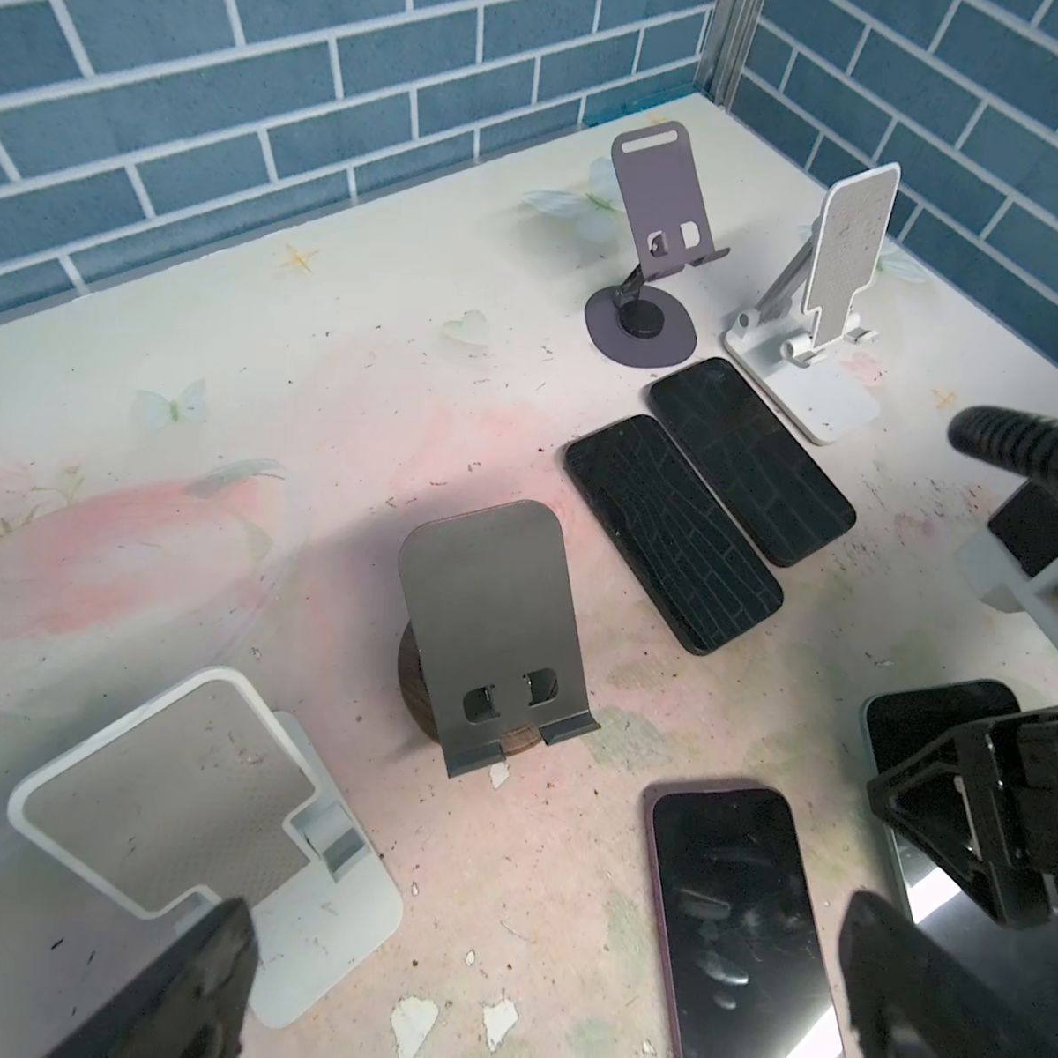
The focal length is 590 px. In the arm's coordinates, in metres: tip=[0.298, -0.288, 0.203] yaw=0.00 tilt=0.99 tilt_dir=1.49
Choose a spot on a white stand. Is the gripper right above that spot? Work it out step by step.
White stand: at (179, 805)
Spot straight below the gripper: (490, 919)
Offset right in the picture ≈ -0.099 m
Offset up in the picture ≈ 0.027 m
Picture right, in the arm's axes = (cos(yaw), sin(yaw)) = (cos(0.00), sin(0.00)) = (1.000, 0.000)
Picture up, in the arm's axes = (-sin(yaw), cos(yaw)) = (0.000, 1.000)
Move = offset right * picture right + offset up * picture up = -0.099 * (1.000, 0.000) + 0.027 * (0.000, 1.000) = (-0.099, 0.027) m
New position = tip + move = (0.298, -0.288) + (-0.099, 0.027) = (0.199, -0.261) m
Distance to move = sqrt((-0.099)^2 + 0.027^2) = 0.103 m
Lined up (within 0.02 m)? 0.103 >= 0.02, so no
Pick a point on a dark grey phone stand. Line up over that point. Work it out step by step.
Dark grey phone stand: at (489, 631)
Spot straight below the gripper: (490, 919)
Offset right in the picture ≈ -0.008 m
Offset up in the picture ≈ 0.096 m
Picture right, in the arm's axes = (cos(yaw), sin(yaw)) = (cos(0.00), sin(0.00)) = (1.000, 0.000)
Picture up, in the arm's axes = (-sin(yaw), cos(yaw)) = (0.000, 1.000)
Move = offset right * picture right + offset up * picture up = -0.008 * (1.000, 0.000) + 0.096 * (0.000, 1.000) = (-0.008, 0.096) m
New position = tip + move = (0.298, -0.288) + (-0.008, 0.096) = (0.290, -0.192) m
Distance to move = sqrt((-0.008)^2 + 0.096^2) = 0.096 m
Lined up before the move (within 0.02 m)? 0.096 >= 0.02, so no
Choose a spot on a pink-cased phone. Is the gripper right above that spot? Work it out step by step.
Pink-cased phone: at (727, 906)
Spot straight below the gripper: (490, 919)
Offset right in the picture ≈ 0.105 m
Offset up in the picture ≈ 0.004 m
Picture right, in the arm's axes = (cos(yaw), sin(yaw)) = (cos(0.00), sin(0.00)) = (1.000, 0.000)
Picture up, in the arm's axes = (-sin(yaw), cos(yaw)) = (0.000, 1.000)
Move = offset right * picture right + offset up * picture up = 0.105 * (1.000, 0.000) + 0.004 * (0.000, 1.000) = (0.105, 0.004) m
New position = tip + move = (0.298, -0.288) + (0.105, 0.004) = (0.403, -0.284) m
Distance to move = sqrt(0.105^2 + 0.004^2) = 0.105 m
Lined up (within 0.02 m)? 0.105 >= 0.02, so no
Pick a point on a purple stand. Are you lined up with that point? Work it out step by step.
Purple stand: at (664, 210)
Spot straight below the gripper: (490, 919)
Offset right in the picture ≈ 0.088 m
Offset up in the picture ≈ 0.364 m
Picture right, in the arm's axes = (cos(yaw), sin(yaw)) = (cos(0.00), sin(0.00)) = (1.000, 0.000)
Picture up, in the arm's axes = (-sin(yaw), cos(yaw)) = (0.000, 1.000)
Move = offset right * picture right + offset up * picture up = 0.088 * (1.000, 0.000) + 0.364 * (0.000, 1.000) = (0.088, 0.364) m
New position = tip + move = (0.298, -0.288) + (0.088, 0.364) = (0.386, 0.076) m
Distance to move = sqrt(0.088^2 + 0.364^2) = 0.374 m
Lined up (within 0.02 m)? 0.374 >= 0.02, so no
